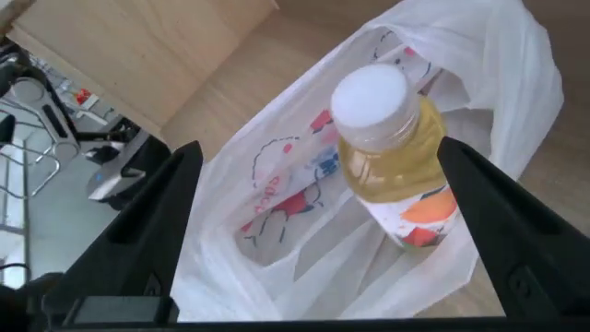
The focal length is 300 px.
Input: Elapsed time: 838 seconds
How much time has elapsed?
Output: The elapsed time is 838 seconds.
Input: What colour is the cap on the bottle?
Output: White
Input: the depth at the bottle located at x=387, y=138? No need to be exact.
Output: Estimated at 14cm.
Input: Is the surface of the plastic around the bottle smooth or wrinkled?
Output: Wrinkled
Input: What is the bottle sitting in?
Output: Bag
